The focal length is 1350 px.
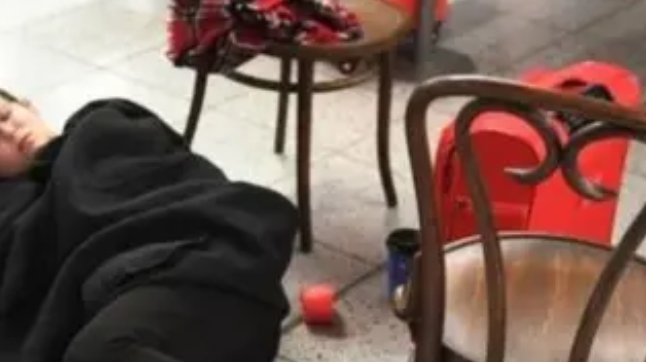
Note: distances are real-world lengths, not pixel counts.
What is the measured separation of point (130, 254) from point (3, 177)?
0.50 metres

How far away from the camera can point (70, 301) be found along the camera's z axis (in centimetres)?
215

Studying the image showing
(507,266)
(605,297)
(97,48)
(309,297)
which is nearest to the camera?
(605,297)

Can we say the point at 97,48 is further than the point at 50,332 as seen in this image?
Yes

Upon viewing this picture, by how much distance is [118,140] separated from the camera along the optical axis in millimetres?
2328

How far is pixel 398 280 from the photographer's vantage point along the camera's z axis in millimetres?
2476

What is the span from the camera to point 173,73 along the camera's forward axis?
11.8 feet

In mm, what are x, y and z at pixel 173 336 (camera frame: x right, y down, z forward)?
(-221, 231, 1992)

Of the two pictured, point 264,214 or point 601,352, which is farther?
point 264,214

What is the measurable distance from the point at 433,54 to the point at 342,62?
3.80ft

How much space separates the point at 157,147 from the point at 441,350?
88cm

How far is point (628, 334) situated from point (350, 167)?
59.4 inches

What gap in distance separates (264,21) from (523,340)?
3.51 ft

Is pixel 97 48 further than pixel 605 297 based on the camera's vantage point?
Yes

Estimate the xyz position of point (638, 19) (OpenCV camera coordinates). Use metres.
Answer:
(0.93, -0.48, 4.14)

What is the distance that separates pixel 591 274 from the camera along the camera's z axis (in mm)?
1797

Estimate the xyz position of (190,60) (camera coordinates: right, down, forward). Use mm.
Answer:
(-261, -237, 2659)

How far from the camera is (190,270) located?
206 cm

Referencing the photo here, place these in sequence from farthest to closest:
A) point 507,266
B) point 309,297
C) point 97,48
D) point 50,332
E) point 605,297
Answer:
point 97,48 > point 309,297 > point 50,332 > point 507,266 > point 605,297

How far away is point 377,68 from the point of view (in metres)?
2.90

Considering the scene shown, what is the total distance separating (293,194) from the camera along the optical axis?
2978 millimetres

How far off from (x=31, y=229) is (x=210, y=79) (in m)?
1.41

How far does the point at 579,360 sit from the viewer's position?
1.54 metres
